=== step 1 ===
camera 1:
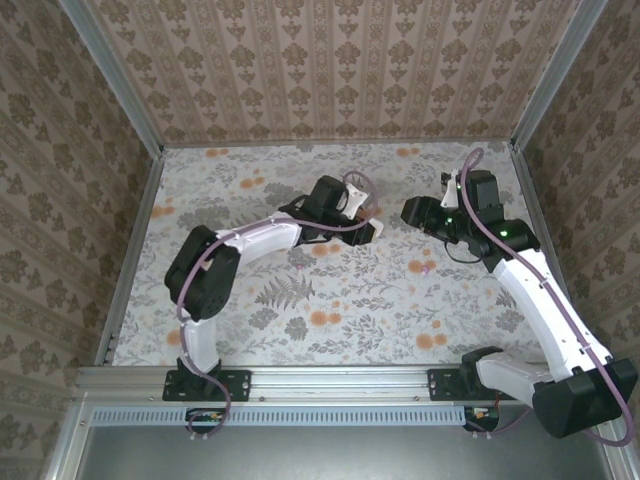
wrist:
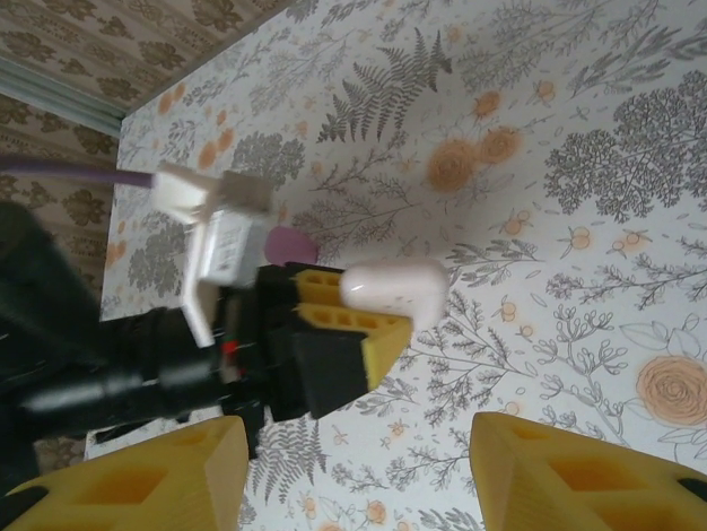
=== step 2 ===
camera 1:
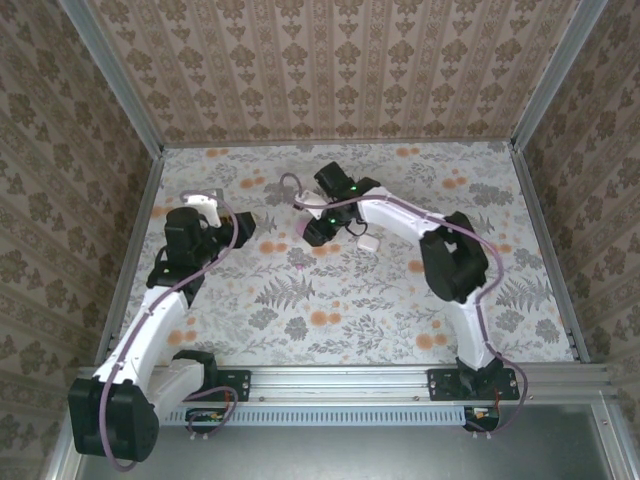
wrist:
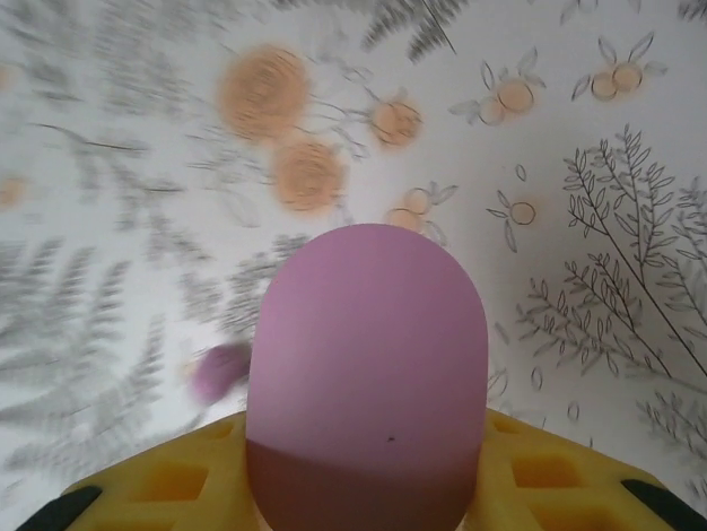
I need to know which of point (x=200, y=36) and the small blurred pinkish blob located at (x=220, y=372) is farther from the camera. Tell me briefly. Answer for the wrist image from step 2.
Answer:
Point (x=200, y=36) is the more distant one.
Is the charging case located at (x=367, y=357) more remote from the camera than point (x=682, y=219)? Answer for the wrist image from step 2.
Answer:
no
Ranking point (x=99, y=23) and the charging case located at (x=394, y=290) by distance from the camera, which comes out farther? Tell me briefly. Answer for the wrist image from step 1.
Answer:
Point (x=99, y=23), by depth.
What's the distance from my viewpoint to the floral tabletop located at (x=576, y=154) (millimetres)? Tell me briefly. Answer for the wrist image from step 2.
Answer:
Roughly 153 millimeters.
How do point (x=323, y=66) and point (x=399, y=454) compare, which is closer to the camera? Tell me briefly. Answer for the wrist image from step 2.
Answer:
Looks like point (x=399, y=454).
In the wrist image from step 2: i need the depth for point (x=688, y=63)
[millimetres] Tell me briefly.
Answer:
Estimated at 148 millimeters.
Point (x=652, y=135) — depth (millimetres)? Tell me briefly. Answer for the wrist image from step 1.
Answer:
281 millimeters from the camera.
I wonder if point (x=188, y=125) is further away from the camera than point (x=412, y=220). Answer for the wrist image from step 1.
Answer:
yes
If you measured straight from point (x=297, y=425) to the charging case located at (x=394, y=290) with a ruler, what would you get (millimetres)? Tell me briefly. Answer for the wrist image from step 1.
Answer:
Close to 253 millimeters.
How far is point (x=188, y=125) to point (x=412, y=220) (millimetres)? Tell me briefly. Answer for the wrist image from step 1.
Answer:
428 millimeters or so.
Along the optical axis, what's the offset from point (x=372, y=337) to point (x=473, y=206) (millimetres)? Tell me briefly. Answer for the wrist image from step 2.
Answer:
by 88 millimeters
